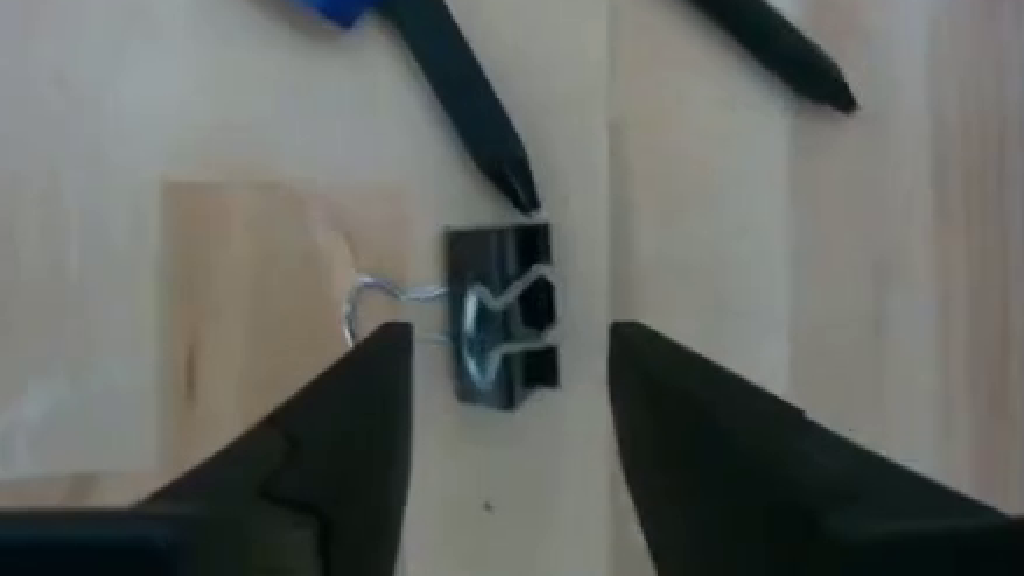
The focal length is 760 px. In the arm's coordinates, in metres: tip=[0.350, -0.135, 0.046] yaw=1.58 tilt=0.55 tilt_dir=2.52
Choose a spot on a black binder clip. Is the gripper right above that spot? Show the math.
Black binder clip: pixel (500, 313)
Going straight down, the gripper lands at: (427, 338)
Gap right in the image: about 0.011 m
Gap up in the image: about 0.005 m
Image right, in the arm's axes = (cos(yaw), sin(yaw)) = (cos(1.58), sin(1.58)) = (-0.009, 1.000)
Image up, in the arm's axes = (-sin(yaw), cos(yaw)) = (-1.000, -0.009)
Move = gap right * image right + gap up * image up = 0.011 * (-0.009, 1.000) + 0.005 * (-1.000, -0.009) = (-0.005, 0.011) m
New position = tip + move = (0.350, -0.135) + (-0.005, 0.011) = (0.345, -0.124) m
Length of the move = sqrt((-0.005)^2 + 0.011^2) = 0.012 m
Lined up (within 0.02 m)? 0.012 < 0.02, so yes
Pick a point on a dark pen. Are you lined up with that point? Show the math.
Dark pen: pixel (416, 22)
Going straight down, the gripper lands at: (427, 338)
Gap right in the image: about -0.004 m
Gap up in the image: about 0.060 m
Image right, in the arm's axes = (cos(yaw), sin(yaw)) = (cos(1.58), sin(1.58)) = (-0.009, 1.000)
Image up, in the arm's axes = (-sin(yaw), cos(yaw)) = (-1.000, -0.009)
Move = gap right * image right + gap up * image up = -0.004 * (-0.009, 1.000) + 0.060 * (-1.000, -0.009) = (-0.060, -0.005) m
New position = tip + move = (0.350, -0.135) + (-0.060, -0.005) = (0.290, -0.140) m
Length of the move = sqrt((-0.060)^2 + (-0.005)^2) = 0.060 m
Lined up (within 0.02 m)? 0.060 >= 0.02, so no
